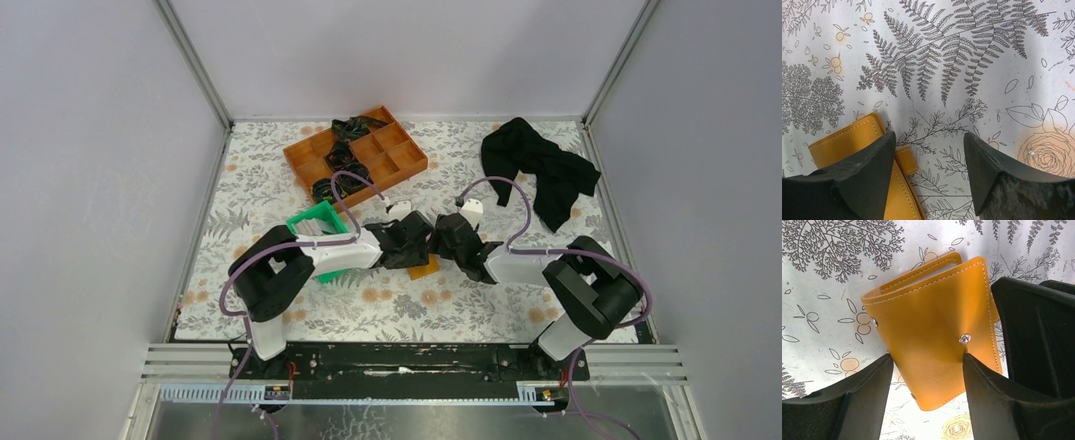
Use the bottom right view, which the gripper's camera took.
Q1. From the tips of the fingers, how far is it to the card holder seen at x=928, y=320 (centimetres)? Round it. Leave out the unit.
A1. 4

